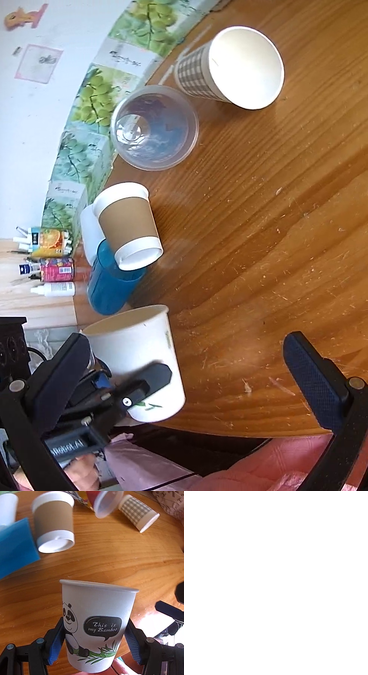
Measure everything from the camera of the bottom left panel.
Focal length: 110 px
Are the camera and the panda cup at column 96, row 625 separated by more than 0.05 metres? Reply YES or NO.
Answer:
YES
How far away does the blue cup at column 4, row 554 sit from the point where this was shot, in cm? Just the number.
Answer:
9.7
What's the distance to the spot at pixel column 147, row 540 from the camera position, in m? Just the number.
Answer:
0.236
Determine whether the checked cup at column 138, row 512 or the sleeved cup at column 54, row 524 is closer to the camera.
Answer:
sleeved cup
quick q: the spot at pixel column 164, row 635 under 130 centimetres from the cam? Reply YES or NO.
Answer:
YES
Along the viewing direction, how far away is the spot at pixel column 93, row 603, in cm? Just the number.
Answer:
6.7
